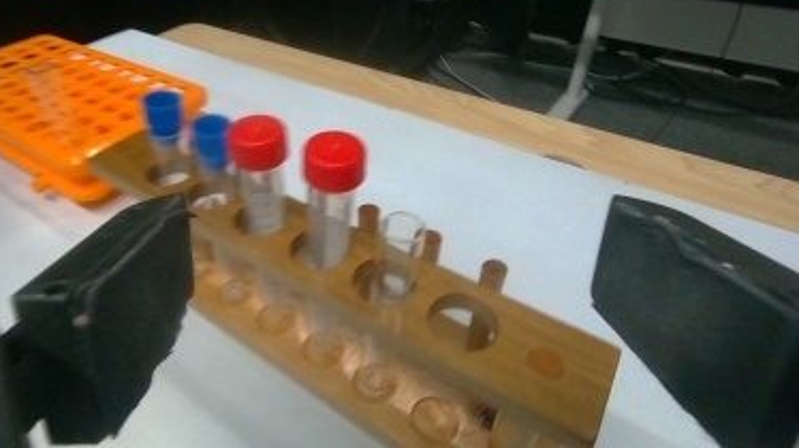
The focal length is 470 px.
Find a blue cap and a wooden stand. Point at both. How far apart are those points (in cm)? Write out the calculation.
Blue cap: pixel (212, 122), depth ≈ 18.3 cm
Wooden stand: pixel (451, 368), depth ≈ 14.0 cm
Gap across the image ≈ 11.7 cm
Depth gap = 18.3 - 14.0 = 4.3 cm
Distance = sqrt(gap across the image^2 + depth gap^2) = sqrt(11.7^2 + 4.3^2) = 12.5 cm
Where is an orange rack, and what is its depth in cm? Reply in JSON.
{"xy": [41, 97], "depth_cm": 28.5}
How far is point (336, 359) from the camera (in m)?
0.219
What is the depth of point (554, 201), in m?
0.320
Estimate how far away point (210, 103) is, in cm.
44.7
